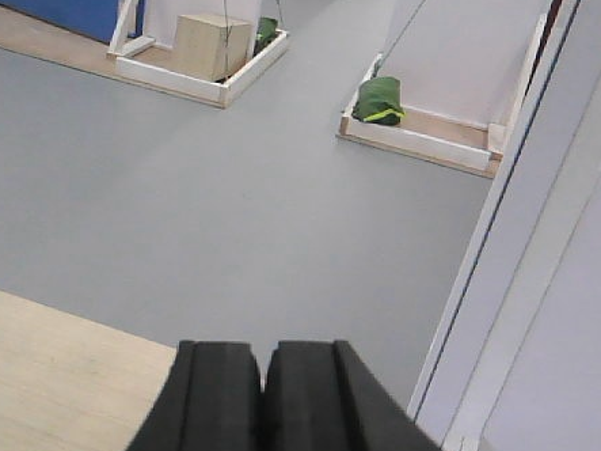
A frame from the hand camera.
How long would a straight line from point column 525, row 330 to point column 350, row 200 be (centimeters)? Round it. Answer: 178 centimeters
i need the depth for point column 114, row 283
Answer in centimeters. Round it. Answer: 172 centimeters
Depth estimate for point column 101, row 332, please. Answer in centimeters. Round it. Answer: 154 centimeters
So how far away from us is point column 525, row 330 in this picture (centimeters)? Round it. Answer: 62 centimeters
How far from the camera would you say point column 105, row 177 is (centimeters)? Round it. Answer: 218 centimeters
